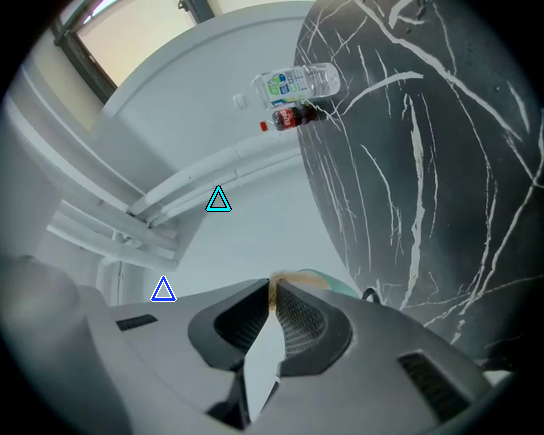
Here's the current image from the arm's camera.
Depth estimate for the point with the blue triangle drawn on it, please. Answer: 90.2 centimetres
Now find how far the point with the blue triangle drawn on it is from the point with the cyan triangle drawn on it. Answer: 103.8 centimetres
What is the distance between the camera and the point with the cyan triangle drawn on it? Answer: 118.7 centimetres
